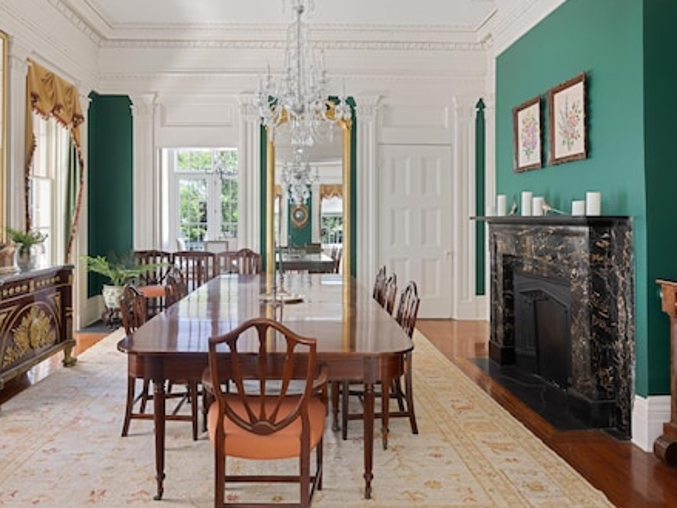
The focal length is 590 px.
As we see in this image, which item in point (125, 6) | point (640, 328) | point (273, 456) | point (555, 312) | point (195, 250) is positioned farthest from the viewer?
point (195, 250)

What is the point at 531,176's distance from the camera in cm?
492

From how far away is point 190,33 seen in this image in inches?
271

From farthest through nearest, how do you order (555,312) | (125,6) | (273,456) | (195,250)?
(195,250) → (125,6) → (555,312) → (273,456)

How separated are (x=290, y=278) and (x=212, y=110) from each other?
3.24 meters

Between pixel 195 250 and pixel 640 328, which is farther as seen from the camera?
pixel 195 250

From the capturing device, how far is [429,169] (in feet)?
24.3

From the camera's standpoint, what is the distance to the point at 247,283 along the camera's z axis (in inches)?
186

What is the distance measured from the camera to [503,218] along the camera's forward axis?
4.83 m

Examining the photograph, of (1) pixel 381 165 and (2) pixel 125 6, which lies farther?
(1) pixel 381 165

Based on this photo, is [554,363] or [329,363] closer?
[329,363]

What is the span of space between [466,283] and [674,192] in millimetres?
4079

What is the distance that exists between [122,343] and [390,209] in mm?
5150

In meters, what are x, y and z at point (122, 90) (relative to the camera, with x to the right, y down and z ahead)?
(-2.67, -2.02, 7.07)

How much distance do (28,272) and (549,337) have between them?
3875mm

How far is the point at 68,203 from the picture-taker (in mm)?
6147

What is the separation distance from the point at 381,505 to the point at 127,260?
16.8ft

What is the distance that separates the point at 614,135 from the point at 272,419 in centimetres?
277

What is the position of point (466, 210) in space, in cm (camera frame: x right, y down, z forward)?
(157, -54, 741)

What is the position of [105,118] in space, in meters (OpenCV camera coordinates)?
(-2.88, -1.68, 7.08)

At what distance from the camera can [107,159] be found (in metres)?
7.13

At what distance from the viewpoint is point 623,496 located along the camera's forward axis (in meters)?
2.85

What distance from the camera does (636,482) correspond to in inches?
118
